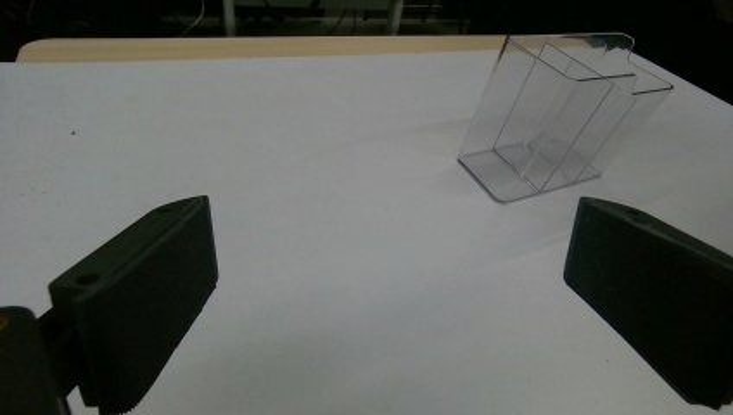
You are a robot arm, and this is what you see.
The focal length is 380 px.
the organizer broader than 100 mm yes
